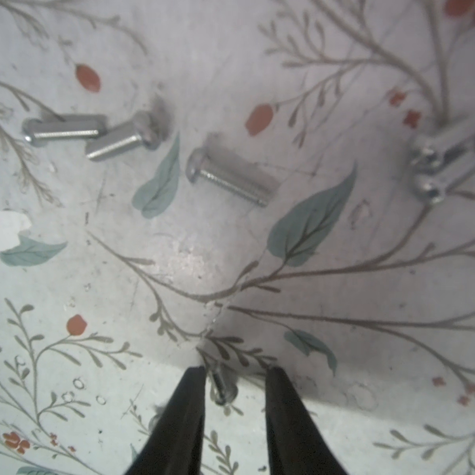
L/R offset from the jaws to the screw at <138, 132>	2.7 centimetres to the left
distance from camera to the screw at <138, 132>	7.4 centimetres
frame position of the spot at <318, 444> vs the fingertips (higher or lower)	lower
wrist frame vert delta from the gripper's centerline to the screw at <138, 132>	7.8 centimetres up
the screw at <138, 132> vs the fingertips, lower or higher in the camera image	higher
